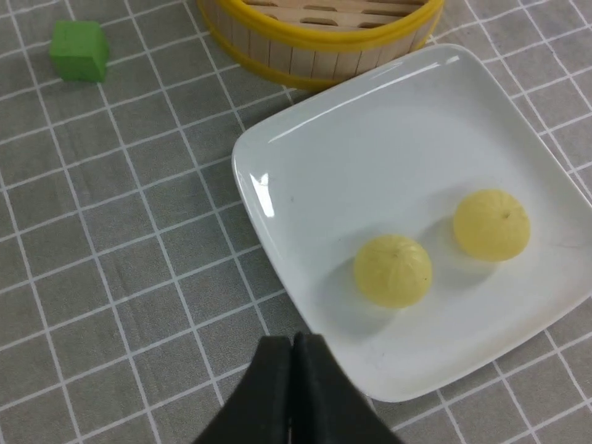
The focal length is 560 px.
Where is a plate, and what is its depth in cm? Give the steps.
Pixel: (365, 135)
Endpoints: (343, 83), (503, 355)
Apparent size = √((503 - 343)² + (355 - 83)²) = 316 px
Real size ≈ 24.5 cm
Depth = focal length · real size / apparent size = 560 · 24.5 / 316 = 43.4 cm
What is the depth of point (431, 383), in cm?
39.5
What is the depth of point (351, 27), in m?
0.47
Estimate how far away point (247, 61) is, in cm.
47.3
